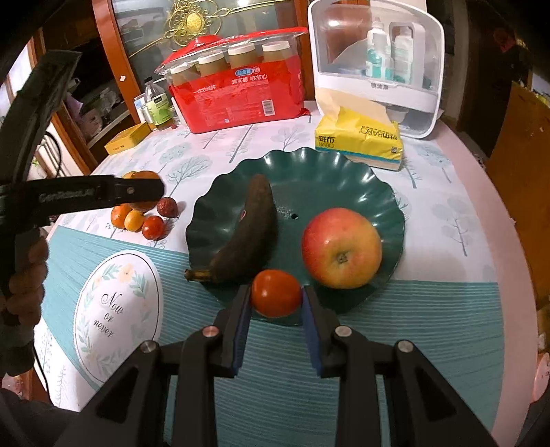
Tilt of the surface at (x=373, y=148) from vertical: 6 degrees
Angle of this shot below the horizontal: 50 degrees
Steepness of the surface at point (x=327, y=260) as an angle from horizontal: 42 degrees
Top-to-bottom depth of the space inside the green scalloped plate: 2.0 centimeters
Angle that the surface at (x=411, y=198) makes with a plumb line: 90 degrees
